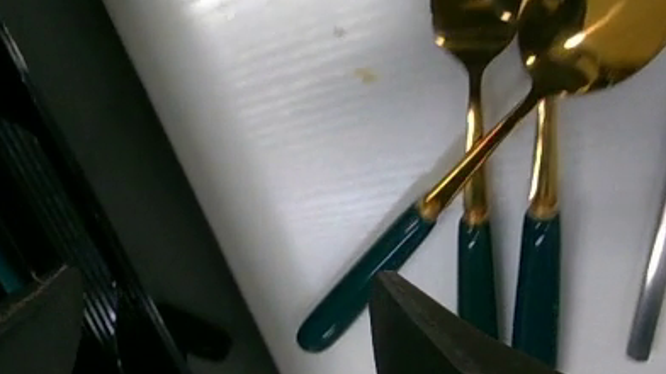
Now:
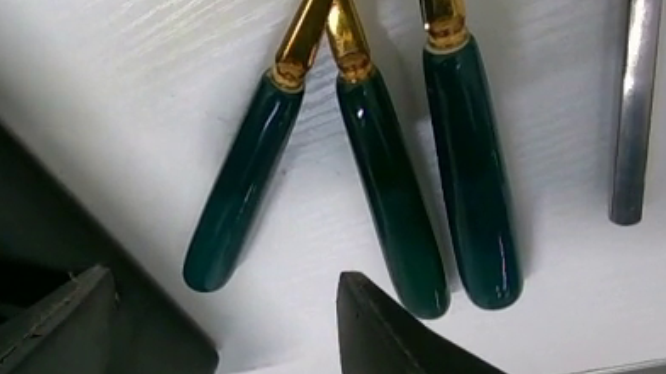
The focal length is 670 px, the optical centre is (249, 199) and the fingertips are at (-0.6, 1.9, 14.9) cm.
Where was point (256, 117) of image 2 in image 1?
[400, 231]
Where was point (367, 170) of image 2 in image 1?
[463, 282]
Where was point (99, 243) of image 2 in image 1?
[234, 302]
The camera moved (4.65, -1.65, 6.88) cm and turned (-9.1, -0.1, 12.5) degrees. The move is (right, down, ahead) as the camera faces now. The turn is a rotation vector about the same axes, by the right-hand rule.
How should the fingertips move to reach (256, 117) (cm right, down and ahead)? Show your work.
Same point in image 1: (400, 231)
Lens distortion: small
With the camera's turn undone = (400, 231) rotated by (9.1, 0.1, -12.5) degrees = (394, 91)
Shift in x = 394 - 256 = 138 px
Pixels from centre = 394 - 249 = 145 px
Depth = (focal length * move right - pixels from centre * move ahead) / shift = (670 * 4.65 - 145 * 6.88) / 138 = (3115.5 - 997.6) / 138 = 2117.9 / 138 = 15.3 cm
Right of the camera = (x - centre x) * depth / focal length = (256 - 249) * 15.3 / 670 = 0.2 cm
Down from the camera = (y - centre y) * depth / focal length = (117 - 199) * 15.3 / 670 = -1.9 cm
From the fingertips = (right, down, depth) - fingertips = (0.2, -1.9, 15.3) - (-0.6, 1.9, 14.9) = (0.8, -3.8, 0.4) cm
Between the fingers? no
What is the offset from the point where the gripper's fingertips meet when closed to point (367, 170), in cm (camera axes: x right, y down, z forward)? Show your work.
Same point in image 1: (463, 282)
Lens distortion: small
With the camera's turn undone = (463, 282) rotated by (9.1, 0.1, -12.5) degrees = (465, 128)
Shift in x = 465 - 367 = 98 px
Pixels from centre = 465 - 249 = 216 px
Depth = (focal length * move right - pixels from centre * move ahead) / shift = (670 * 4.65 - 216 * 6.88) / 98 = (3115.5 - 1486.08) / 98 = 1629.42 / 98 = 16.6 cm
Right of the camera = (x - centre x) * depth / focal length = (367 - 249) * 16.6 / 670 = 2.9 cm
Down from the camera = (y - centre y) * depth / focal length = (170 - 199) * 16.6 / 670 = -0.7 cm
From the fingertips = (right, down, depth) - fingertips = (2.9, -0.7, 16.6) - (-0.6, 1.9, 14.9) = (3.5, -2.6, 1.7) cm
Between the fingers? no
